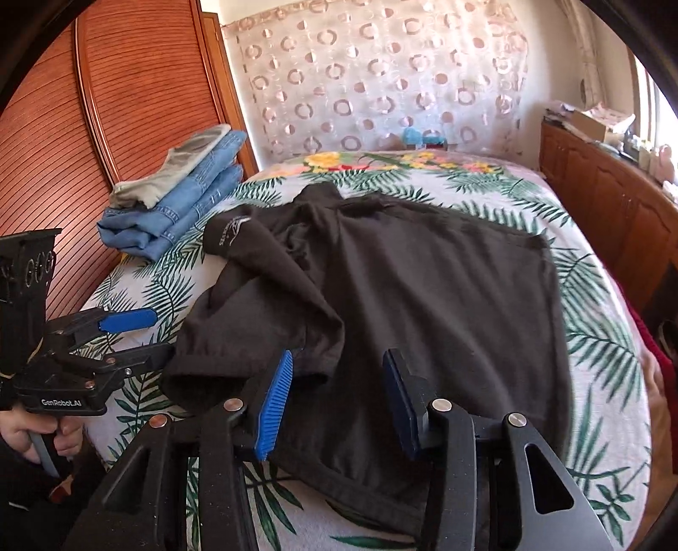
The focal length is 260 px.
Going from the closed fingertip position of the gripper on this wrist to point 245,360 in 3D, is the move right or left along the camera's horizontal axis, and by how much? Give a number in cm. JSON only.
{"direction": "left", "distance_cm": 5.4}

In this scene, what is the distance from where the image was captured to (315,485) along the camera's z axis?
0.100 meters

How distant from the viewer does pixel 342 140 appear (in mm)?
1840

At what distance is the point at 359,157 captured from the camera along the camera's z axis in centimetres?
123.8

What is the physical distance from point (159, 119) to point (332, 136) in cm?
141.5

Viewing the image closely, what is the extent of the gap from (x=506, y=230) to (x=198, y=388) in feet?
0.934

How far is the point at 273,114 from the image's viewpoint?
1.792m

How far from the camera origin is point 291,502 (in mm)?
99

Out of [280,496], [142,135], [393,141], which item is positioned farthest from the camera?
[393,141]

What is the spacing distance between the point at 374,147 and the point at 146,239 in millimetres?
1917

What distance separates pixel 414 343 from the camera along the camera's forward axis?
146 millimetres

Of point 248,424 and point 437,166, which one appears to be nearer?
point 248,424

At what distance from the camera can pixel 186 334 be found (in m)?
0.164

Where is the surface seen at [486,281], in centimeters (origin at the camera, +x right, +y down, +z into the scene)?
(11.0, -0.8, 17.5)

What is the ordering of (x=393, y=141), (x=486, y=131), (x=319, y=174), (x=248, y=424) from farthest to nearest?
(x=393, y=141)
(x=486, y=131)
(x=319, y=174)
(x=248, y=424)

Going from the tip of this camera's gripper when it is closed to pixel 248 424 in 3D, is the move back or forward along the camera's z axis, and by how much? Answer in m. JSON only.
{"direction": "back", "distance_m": 0.060}

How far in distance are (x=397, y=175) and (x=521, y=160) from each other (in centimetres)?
188.1

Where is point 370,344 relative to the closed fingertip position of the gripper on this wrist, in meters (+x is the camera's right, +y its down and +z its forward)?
(0.018, -0.007, 0.020)

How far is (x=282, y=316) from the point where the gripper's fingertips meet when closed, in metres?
0.062

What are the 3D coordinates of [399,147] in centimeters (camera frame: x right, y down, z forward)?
(47.2, -109.3, 176.7)

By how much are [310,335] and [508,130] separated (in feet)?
6.827

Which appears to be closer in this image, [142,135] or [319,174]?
[319,174]

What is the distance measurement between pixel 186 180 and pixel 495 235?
16.39 inches

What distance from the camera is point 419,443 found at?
0.063 meters

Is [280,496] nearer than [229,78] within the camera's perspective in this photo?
Yes

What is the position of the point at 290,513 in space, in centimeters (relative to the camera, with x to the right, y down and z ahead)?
(-2.3, 10.8, 9.5)

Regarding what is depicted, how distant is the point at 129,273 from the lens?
0.312 m
